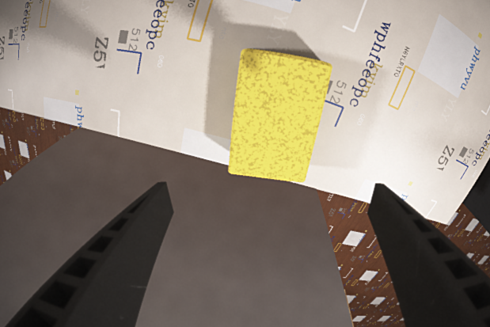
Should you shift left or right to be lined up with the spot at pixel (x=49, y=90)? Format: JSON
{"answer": "left"}
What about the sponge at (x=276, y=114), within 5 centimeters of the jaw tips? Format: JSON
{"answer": false}
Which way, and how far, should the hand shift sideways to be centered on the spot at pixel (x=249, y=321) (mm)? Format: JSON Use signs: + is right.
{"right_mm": -41}
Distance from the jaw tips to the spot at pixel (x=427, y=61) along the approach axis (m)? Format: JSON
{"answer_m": 0.114}
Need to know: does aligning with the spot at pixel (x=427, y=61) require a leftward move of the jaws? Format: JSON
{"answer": false}
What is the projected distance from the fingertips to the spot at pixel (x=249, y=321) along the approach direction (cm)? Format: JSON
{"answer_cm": 11.2}
